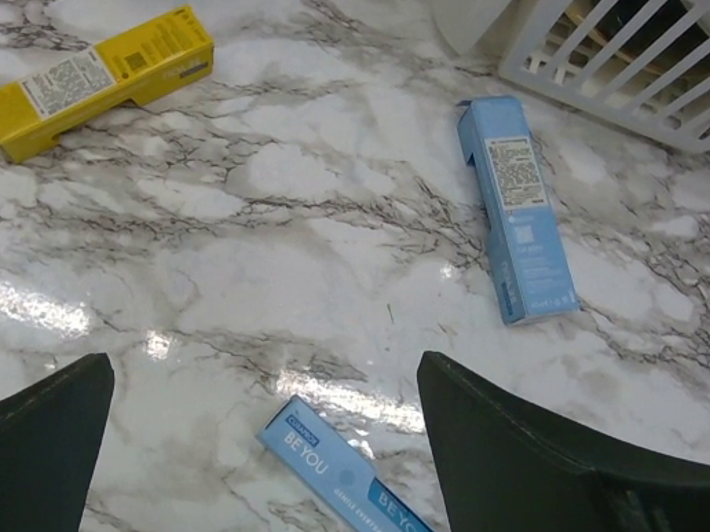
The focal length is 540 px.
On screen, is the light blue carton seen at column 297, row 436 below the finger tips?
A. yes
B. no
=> A
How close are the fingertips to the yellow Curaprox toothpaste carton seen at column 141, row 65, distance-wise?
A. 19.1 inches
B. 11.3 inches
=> B
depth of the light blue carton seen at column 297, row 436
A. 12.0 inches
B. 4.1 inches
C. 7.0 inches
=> A
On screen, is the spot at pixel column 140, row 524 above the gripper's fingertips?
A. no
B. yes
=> A
